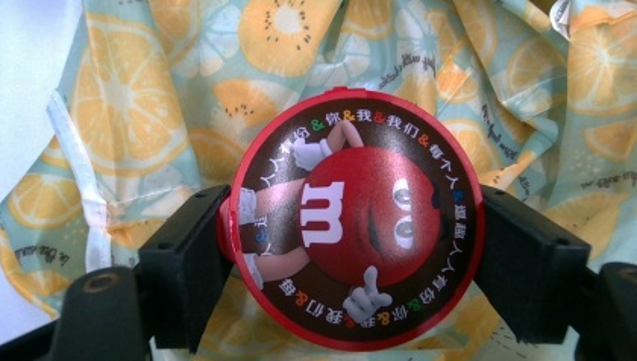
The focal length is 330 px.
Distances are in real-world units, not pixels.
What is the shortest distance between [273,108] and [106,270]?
0.10 meters

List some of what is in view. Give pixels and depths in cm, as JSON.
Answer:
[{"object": "round candy jar", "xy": [354, 219], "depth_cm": 8.1}]

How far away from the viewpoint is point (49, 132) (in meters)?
0.15

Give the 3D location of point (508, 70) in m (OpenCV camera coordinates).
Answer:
(0.092, -0.053, 0.159)

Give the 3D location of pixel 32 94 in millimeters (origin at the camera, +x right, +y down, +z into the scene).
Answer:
(-131, -39, 150)

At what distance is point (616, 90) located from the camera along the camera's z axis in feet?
0.45

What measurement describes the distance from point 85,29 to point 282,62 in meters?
0.07

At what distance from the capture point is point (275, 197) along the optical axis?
80 millimetres

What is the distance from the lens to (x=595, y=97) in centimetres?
13.9

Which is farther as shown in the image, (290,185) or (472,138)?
(472,138)

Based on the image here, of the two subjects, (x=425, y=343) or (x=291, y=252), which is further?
(x=425, y=343)

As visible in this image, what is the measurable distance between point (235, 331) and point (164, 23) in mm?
122

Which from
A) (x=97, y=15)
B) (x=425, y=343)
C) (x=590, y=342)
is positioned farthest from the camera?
(x=425, y=343)

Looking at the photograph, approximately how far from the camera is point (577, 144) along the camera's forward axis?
0.15 m

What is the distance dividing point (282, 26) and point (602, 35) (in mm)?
131

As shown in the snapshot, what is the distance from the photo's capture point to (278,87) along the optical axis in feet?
0.46

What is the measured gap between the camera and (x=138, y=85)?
0.364 feet

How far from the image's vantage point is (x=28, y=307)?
0.14m
